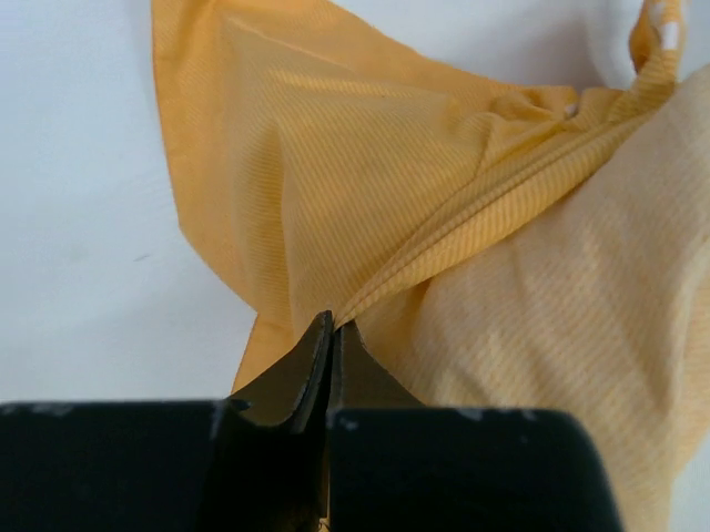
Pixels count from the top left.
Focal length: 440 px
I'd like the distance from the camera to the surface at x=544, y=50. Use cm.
About 25.7 cm from the camera.
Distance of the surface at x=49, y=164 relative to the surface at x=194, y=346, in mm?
Approximately 139 mm.
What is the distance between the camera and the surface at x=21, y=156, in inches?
Around 9.9 in.
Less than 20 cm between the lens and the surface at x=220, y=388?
no
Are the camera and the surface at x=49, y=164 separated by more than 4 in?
yes
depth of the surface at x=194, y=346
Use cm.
The surface at x=194, y=346 sits about 28.3 cm away.
